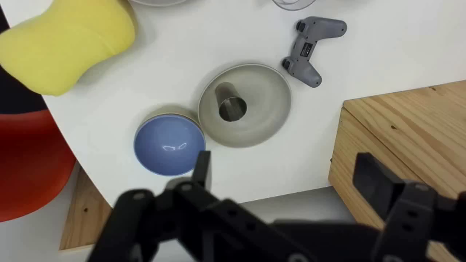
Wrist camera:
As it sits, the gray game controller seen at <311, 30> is 41 mm tall.
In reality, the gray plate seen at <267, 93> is 208 mm wide.
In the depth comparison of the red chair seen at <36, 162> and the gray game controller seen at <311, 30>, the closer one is the gray game controller.
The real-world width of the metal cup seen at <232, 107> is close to 50 mm.
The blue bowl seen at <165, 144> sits 624 mm from the camera.
